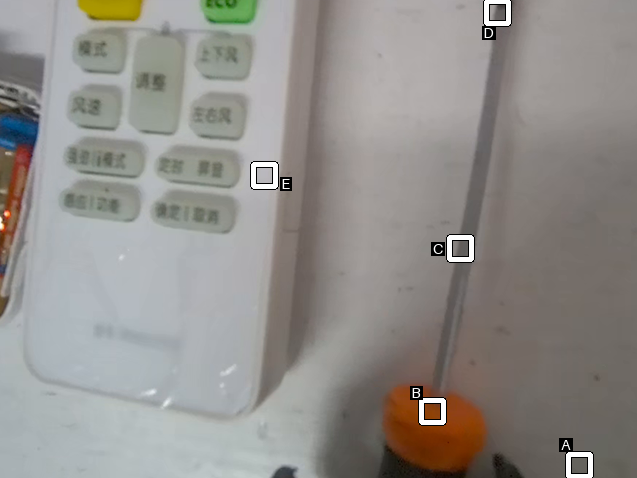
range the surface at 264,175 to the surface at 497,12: 2 inches
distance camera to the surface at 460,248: 4 inches
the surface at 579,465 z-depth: 4 inches
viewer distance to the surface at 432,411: 4 inches
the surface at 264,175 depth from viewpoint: 4 inches
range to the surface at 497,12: 4 inches
